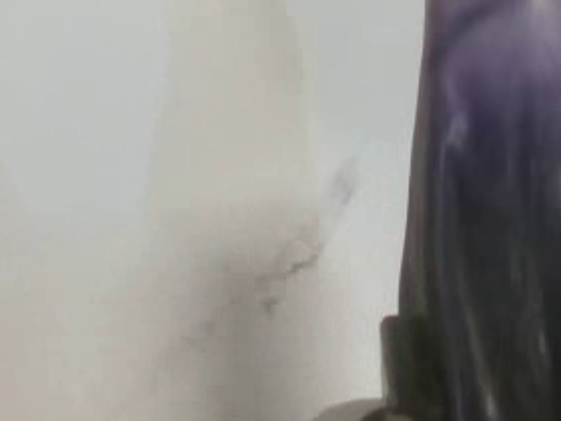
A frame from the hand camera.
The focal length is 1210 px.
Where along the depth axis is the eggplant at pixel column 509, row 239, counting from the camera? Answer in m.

0.166 m

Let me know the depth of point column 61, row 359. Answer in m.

0.274 m

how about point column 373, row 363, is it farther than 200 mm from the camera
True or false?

True

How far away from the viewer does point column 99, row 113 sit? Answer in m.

0.307 m

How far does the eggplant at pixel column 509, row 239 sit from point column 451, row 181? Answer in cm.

1.2 cm

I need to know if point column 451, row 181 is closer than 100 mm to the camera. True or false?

False

